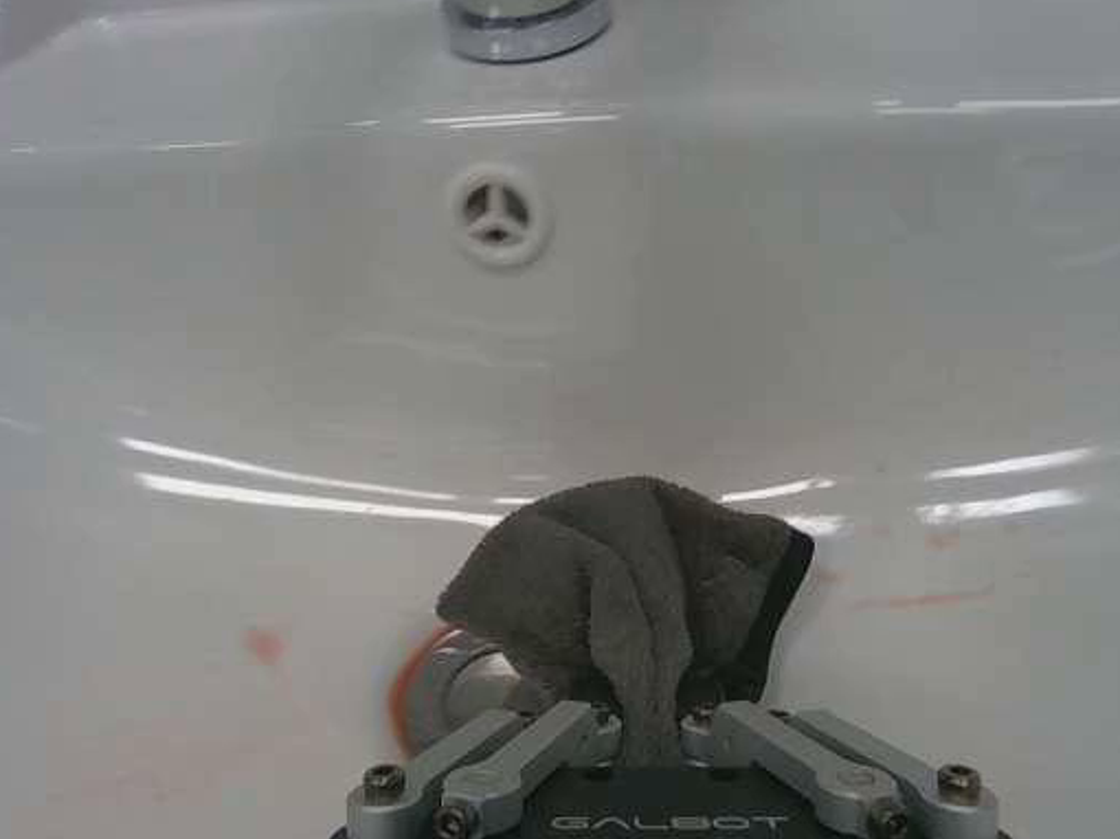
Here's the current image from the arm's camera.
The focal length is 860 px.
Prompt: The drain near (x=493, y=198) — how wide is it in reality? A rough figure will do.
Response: roughly 1 inch

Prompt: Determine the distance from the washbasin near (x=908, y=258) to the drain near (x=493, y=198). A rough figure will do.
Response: roughly 4 inches

